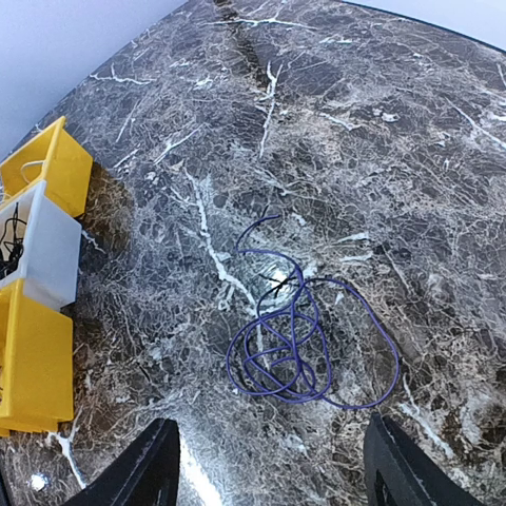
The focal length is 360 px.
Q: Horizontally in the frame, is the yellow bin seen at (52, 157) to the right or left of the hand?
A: Left.
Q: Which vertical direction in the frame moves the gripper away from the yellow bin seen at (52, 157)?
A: Down.
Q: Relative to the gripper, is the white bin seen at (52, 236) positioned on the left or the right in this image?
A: Left.
